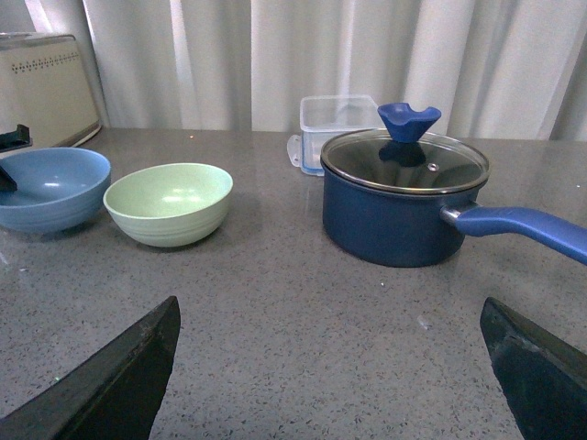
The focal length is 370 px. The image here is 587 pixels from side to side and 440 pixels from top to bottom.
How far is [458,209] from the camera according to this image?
325mm

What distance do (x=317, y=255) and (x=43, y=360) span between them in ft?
0.83

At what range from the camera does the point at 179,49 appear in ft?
2.26

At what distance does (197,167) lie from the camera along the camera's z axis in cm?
44.8

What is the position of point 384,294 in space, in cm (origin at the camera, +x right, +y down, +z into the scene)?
(8.3, 6.4, 33.4)

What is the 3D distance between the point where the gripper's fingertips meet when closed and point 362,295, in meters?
0.24

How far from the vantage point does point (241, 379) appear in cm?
25.9

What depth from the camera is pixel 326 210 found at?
1.319 feet

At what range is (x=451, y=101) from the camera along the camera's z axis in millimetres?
691

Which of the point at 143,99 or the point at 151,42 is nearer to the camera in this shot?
the point at 151,42

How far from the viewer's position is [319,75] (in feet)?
2.31

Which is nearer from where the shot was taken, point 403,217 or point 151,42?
point 403,217

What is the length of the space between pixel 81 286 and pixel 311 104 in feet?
1.72

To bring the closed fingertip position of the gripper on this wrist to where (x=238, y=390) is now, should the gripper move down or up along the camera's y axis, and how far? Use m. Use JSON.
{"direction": "down", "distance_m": 0.092}

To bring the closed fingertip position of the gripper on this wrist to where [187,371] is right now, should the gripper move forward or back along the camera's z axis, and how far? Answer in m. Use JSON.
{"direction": "forward", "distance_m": 0.164}

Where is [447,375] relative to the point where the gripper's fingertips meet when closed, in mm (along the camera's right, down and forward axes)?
(103, 87, 162)

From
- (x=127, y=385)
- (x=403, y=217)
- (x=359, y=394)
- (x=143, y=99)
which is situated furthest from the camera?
(x=143, y=99)

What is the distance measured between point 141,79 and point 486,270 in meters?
0.71

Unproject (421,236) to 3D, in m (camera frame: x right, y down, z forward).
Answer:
(0.120, 0.012, 0.344)

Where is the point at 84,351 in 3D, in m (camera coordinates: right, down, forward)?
(-0.162, 0.098, 0.280)

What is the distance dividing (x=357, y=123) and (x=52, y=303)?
597mm

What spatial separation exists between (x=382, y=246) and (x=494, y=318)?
0.27 metres

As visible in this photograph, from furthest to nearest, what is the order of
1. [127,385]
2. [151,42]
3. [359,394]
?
[151,42] → [359,394] → [127,385]

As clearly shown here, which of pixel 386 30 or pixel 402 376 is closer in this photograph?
pixel 402 376

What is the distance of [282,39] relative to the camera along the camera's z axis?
663mm

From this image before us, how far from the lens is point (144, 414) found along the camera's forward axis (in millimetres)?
81

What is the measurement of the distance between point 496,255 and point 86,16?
790 millimetres
